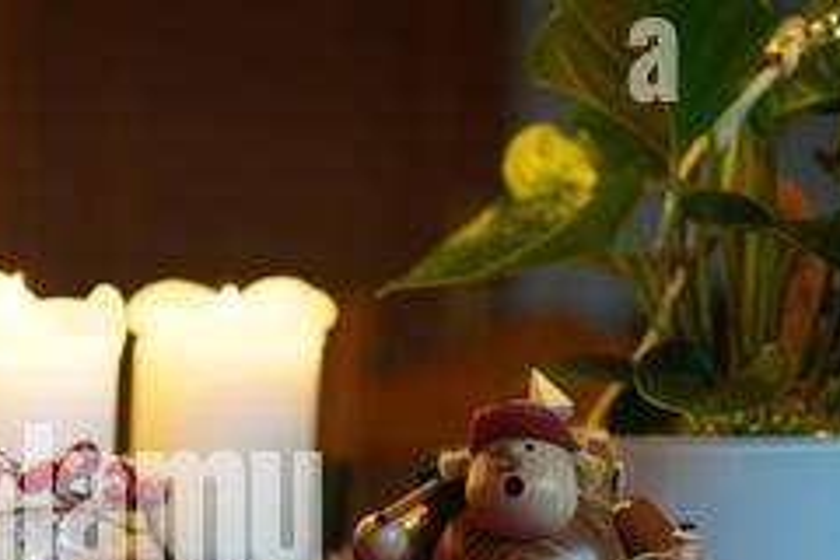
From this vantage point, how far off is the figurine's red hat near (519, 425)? Roughly 126.8 cm.
